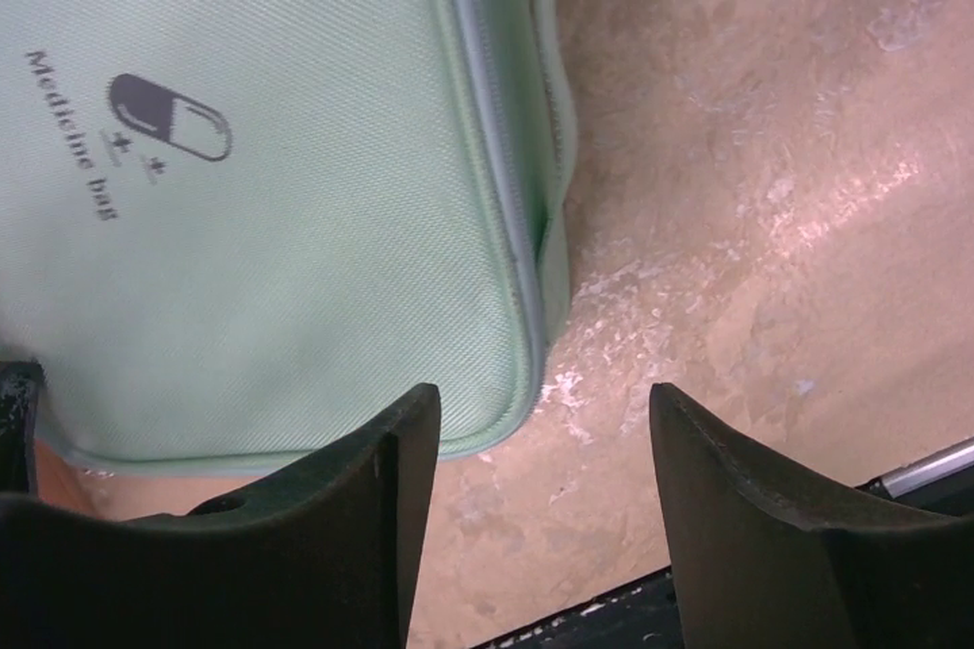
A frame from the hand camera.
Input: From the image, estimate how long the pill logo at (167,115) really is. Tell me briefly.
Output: I'd put the pill logo at (167,115) at 4.1 cm.
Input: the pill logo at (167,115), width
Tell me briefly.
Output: Around 1.6 cm across.
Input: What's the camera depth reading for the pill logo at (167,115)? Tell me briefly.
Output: Its depth is about 17.5 cm.
